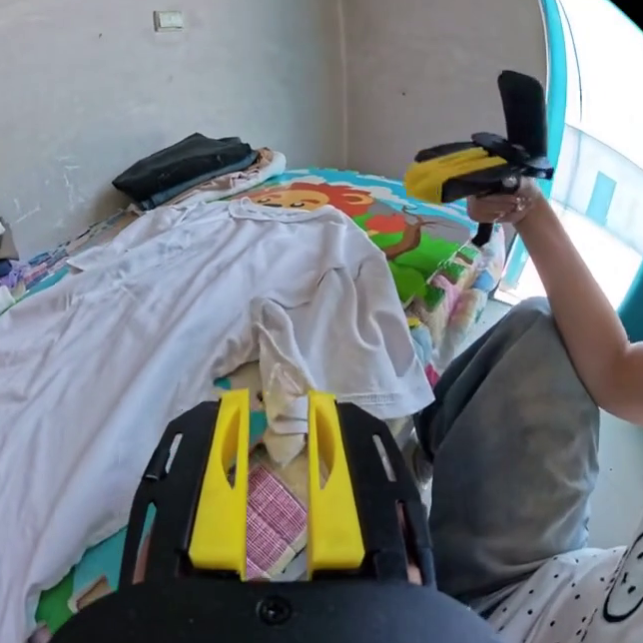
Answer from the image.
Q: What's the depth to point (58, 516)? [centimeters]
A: 11.5 cm
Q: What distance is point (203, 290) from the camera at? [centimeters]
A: 32.2 cm
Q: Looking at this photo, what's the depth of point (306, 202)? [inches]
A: 25.3 in
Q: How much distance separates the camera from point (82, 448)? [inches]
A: 6.3 in
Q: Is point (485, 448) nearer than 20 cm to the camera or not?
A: no
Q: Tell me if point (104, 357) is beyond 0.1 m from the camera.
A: yes
